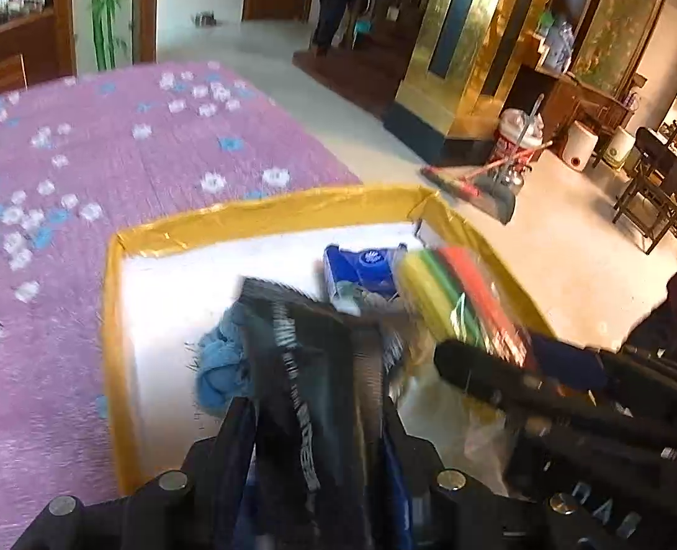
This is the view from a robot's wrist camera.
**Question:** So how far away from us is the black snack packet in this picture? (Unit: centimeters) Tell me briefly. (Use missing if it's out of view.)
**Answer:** I'd estimate 10.0 centimetres.

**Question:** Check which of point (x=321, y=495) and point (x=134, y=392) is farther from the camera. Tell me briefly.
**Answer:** The more distant is point (x=134, y=392).

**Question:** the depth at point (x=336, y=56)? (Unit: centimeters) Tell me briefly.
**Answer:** The depth is 277.2 centimetres.

